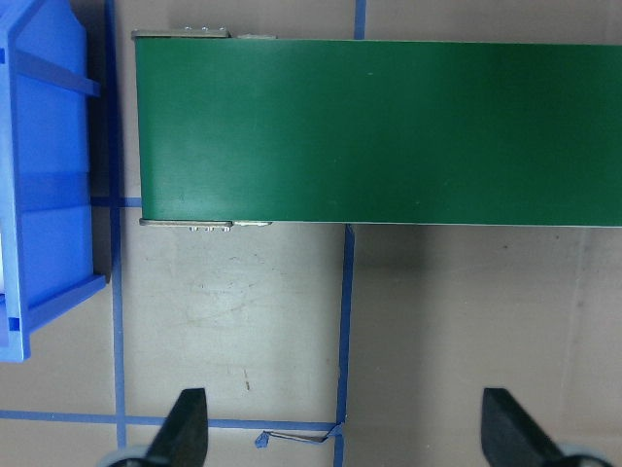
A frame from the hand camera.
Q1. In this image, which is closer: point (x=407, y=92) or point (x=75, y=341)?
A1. Of point (x=407, y=92) and point (x=75, y=341), the shallower in depth is point (x=407, y=92).

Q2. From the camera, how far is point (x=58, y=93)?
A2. The photo places point (x=58, y=93) at a depth of 380 millimetres.

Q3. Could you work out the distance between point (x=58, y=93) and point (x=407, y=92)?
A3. Point (x=407, y=92) lies at a distance from point (x=58, y=93) of about 294 millimetres.

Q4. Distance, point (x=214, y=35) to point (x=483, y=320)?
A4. The segment joining point (x=214, y=35) and point (x=483, y=320) has a length of 377 millimetres.

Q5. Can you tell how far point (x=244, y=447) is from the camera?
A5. Point (x=244, y=447) has a depth from the camera of 495 millimetres.

